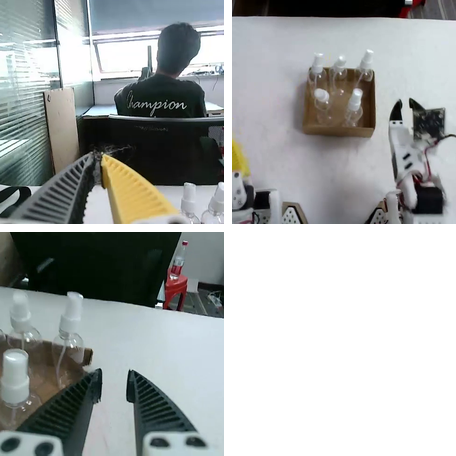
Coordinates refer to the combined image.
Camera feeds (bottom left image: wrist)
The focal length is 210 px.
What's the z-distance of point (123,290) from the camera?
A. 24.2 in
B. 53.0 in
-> A
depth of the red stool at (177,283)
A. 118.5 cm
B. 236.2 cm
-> A
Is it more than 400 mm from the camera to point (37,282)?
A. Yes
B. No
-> A
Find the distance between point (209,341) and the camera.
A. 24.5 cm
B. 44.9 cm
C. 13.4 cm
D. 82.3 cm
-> B
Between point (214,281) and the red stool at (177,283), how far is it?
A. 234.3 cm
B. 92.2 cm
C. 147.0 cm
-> B
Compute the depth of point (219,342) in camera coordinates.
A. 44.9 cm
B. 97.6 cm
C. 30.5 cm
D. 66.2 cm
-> A
